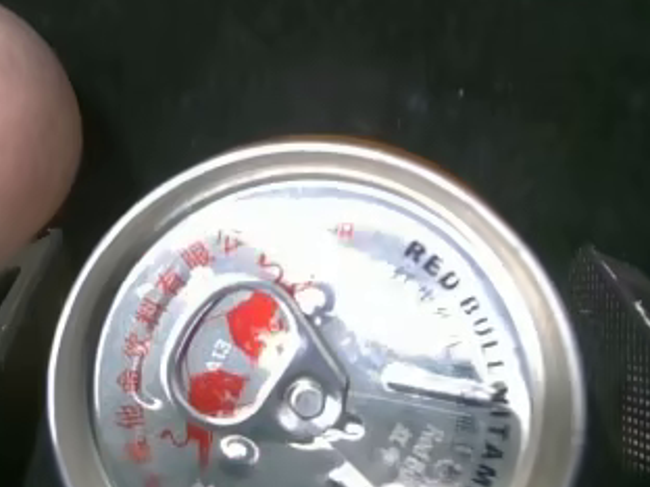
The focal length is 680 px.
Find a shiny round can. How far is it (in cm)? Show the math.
Position in the image: (319, 396)
Edge pixels: (48, 395), (582, 395)
Size in the image = 582 - 48 = 534 px
Actual size ≈ 6.8 cm
Depth = focal length · actual size / size in the image = 680 · 6.8 / 534 = 8.7 cm
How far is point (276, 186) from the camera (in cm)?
8.9
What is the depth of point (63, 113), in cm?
14.0
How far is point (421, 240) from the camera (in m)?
0.09
